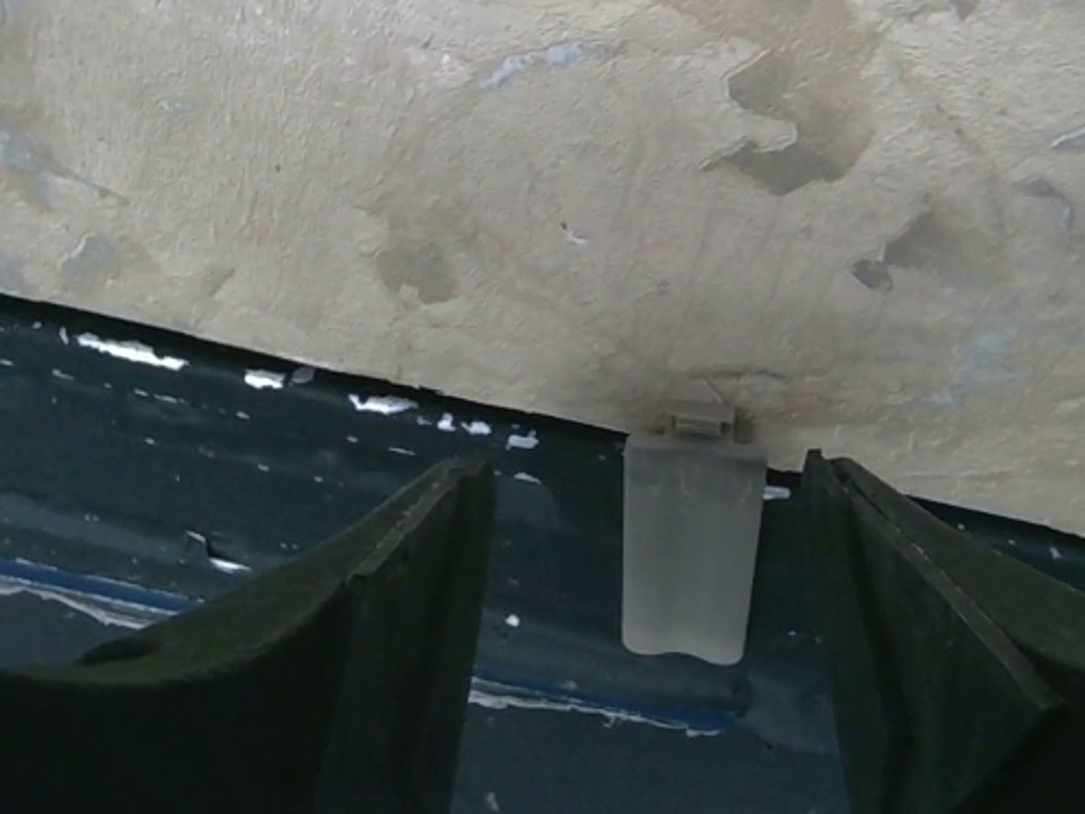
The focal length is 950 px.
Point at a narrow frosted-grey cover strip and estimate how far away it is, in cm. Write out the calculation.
Pixel: (690, 539)
Opposite edges: (625, 531), (761, 533)
Apparent size = sqrt((761 - 625)^2 + (533 - 531)^2) = 136 px
True size: about 2.4 cm
Distance from the camera = focal length * true size / apparent size = 950 * 2.4 / 136 = 16.8 cm
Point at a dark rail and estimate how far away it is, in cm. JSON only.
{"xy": [47, 399], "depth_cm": 17.3}
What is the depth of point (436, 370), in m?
0.165
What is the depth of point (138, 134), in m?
0.148
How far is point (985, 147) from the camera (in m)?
0.138
